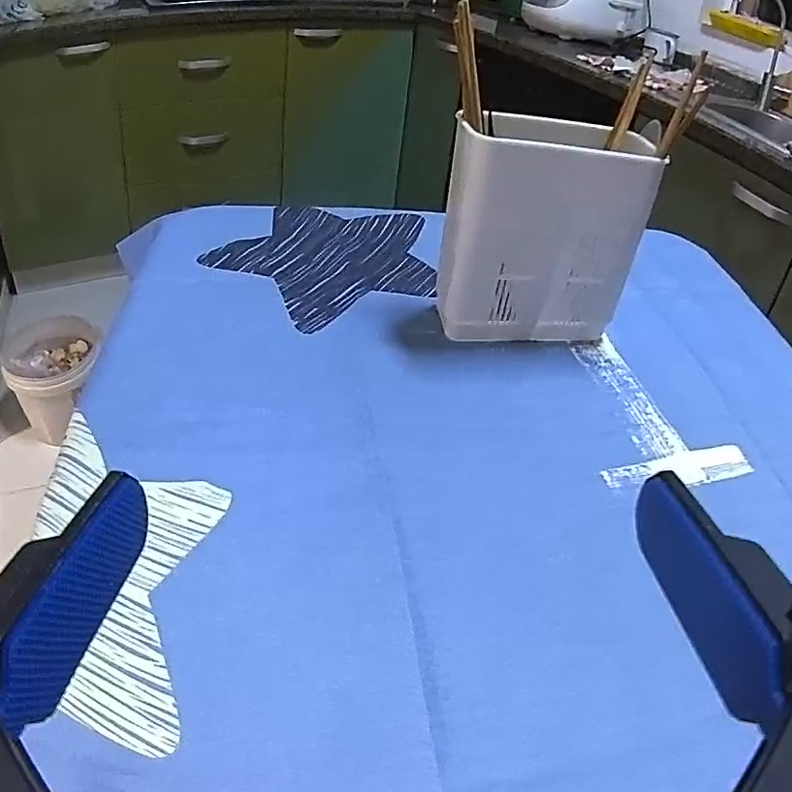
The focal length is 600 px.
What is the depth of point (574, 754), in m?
0.200
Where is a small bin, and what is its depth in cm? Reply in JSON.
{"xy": [544, 213], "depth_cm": 37.7}
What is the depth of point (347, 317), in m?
0.449
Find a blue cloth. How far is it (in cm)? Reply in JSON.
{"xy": [436, 681], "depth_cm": 23.0}
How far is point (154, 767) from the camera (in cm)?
17.8
